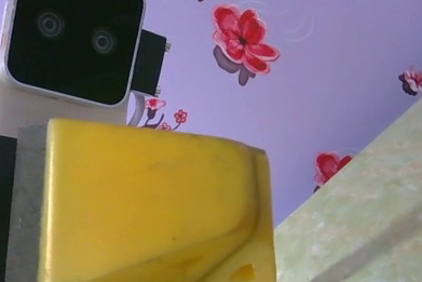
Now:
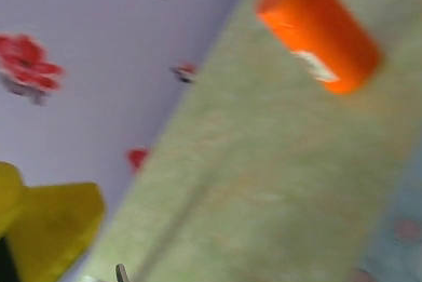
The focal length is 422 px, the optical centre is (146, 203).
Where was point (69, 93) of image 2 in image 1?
[277, 80]
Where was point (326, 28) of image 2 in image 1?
out of view
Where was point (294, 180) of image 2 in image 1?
out of view
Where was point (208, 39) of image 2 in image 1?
out of view
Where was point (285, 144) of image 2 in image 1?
out of view
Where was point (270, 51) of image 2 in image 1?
out of view
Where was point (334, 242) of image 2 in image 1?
out of view
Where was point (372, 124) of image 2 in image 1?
out of view
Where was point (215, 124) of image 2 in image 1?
out of view
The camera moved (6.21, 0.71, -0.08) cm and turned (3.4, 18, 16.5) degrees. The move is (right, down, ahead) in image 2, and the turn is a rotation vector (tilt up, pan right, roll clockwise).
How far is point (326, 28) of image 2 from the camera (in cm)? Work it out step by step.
Match in image 1: out of view, so can't triangulate
Depth ≈ 33.2 cm
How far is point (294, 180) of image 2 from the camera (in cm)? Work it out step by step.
Match in image 1: out of view, so can't triangulate
Depth ≈ 37.6 cm
